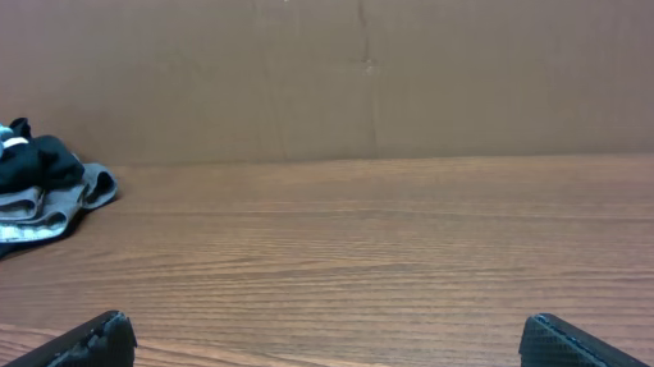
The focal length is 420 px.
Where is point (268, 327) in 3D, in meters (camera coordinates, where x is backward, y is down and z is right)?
(-0.350, 0.122, -0.049)

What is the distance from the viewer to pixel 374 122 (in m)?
0.621

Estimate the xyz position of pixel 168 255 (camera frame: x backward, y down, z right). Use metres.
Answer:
(-0.469, 0.081, -0.179)

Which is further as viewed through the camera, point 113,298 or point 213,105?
point 213,105

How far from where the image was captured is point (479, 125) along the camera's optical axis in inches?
23.27

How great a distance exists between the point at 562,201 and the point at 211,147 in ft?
1.704

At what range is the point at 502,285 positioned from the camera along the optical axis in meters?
0.362

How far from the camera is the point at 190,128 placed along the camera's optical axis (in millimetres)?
686

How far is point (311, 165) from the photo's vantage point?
2.131 feet

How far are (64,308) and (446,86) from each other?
1.725 ft

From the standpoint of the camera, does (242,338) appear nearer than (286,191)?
Yes

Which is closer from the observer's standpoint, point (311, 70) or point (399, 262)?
point (399, 262)

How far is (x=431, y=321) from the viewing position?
0.334 meters

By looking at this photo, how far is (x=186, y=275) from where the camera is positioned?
432mm

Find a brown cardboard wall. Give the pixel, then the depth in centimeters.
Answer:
[434,58], 56.3 centimeters

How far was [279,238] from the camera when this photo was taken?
0.474 m

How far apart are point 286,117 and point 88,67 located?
1.097ft

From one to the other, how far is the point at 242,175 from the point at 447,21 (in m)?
0.367
